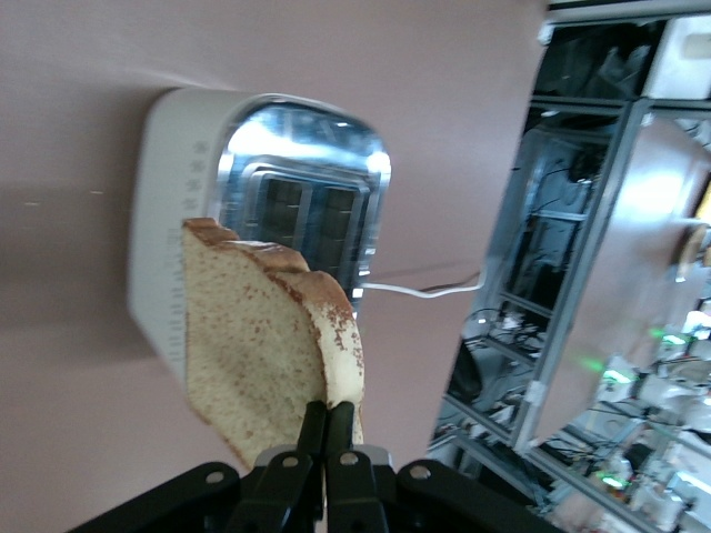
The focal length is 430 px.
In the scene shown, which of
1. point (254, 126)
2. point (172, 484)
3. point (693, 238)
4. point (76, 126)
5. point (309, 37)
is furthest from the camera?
point (693, 238)

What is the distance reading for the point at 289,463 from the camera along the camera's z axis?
0.377 feet

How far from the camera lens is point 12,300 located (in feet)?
1.21

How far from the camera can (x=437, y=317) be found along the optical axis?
0.82 metres

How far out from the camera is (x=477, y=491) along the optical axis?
0.10 meters

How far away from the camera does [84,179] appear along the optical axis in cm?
37.3

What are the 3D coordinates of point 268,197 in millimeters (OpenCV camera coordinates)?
(-62, -49, 295)

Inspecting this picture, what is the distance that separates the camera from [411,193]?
66.0 cm

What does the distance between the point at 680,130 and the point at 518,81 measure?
3.547 feet

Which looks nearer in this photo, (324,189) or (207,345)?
(207,345)

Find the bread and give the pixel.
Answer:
[268,350]

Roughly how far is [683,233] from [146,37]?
89.97 inches

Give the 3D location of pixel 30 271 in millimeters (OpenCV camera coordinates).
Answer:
(-284, 3, 369)

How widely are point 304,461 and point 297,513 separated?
20 mm

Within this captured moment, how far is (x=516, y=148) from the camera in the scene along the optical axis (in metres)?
0.80

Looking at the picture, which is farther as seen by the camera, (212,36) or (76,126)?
(212,36)

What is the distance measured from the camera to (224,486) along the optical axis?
0.346ft

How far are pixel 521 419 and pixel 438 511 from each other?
157.0 centimetres
